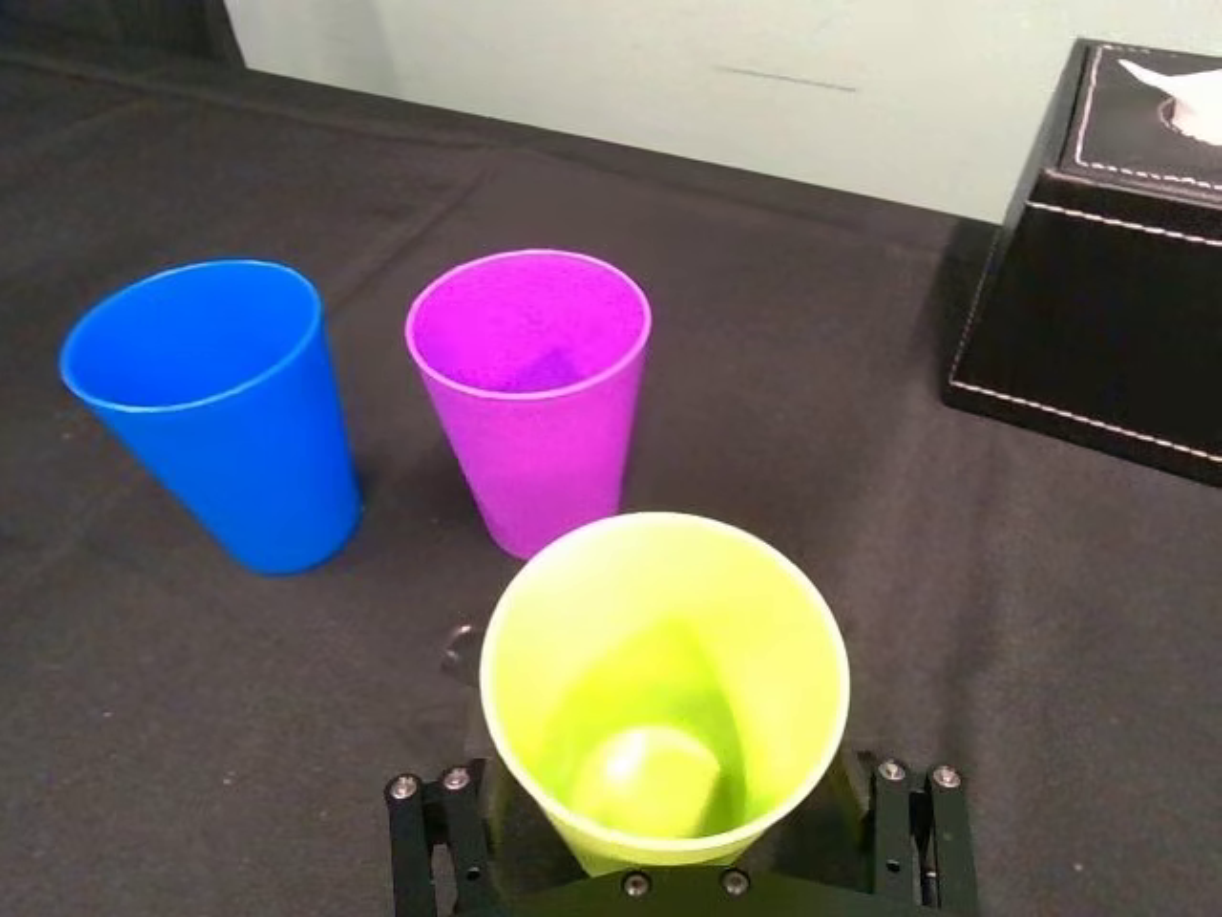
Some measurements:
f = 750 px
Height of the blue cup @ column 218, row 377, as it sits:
3.2 inches
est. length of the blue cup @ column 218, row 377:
3.6 inches
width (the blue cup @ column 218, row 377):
2.4 inches
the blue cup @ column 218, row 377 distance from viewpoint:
9.1 inches
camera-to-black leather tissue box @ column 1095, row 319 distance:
9.6 inches
